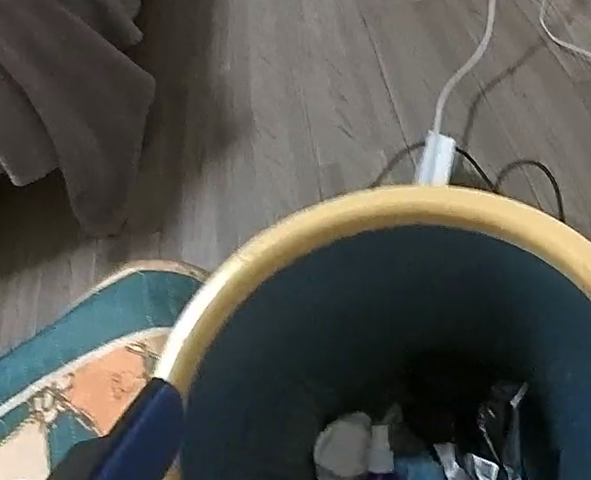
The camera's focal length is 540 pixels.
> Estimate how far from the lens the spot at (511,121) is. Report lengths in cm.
The spot at (511,121) appears at a camera distance of 61 cm.
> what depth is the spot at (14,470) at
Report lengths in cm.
Looking through the camera, the spot at (14,470) is about 33 cm away.
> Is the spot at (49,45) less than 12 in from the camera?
no
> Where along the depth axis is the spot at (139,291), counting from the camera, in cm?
Seen from the camera, the spot at (139,291) lies at a depth of 36 cm.
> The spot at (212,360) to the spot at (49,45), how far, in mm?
The spot at (49,45) lies at a distance from the spot at (212,360) of about 571 mm.
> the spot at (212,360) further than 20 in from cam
no
